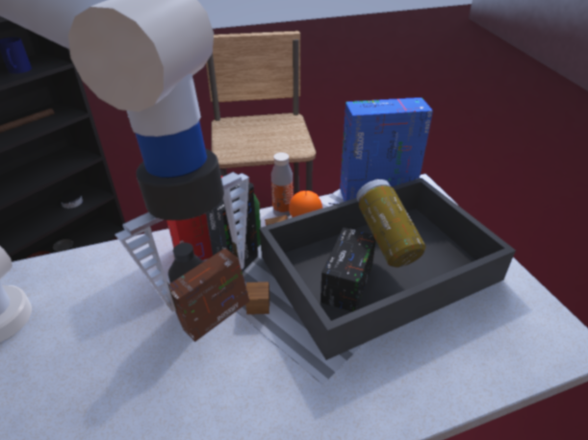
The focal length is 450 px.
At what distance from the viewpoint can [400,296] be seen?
70.9cm

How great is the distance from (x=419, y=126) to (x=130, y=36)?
2.260ft

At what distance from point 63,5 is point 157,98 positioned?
10.0 centimetres

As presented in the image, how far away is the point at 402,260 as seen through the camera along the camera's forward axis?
76.3 centimetres

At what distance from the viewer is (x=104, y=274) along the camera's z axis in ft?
2.83

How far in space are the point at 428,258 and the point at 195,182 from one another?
0.58 m

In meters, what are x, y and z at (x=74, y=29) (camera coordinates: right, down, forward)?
(-0.166, -0.145, 0.343)

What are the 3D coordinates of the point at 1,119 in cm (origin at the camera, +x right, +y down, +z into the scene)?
(-113.9, -39.3, 178.5)

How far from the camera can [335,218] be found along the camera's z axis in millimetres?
903

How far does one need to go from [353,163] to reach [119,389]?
1.950ft

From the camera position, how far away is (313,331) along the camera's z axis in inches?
28.57

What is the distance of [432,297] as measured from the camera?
747mm

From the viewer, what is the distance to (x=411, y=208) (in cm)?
99.7

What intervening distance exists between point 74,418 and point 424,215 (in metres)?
0.74

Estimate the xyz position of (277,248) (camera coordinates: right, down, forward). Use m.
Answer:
(-0.028, 0.050, 0.799)

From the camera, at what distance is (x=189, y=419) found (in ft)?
2.10

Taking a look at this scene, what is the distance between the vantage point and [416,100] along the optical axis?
3.040ft

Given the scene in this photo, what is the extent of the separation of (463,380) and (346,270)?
0.24 m
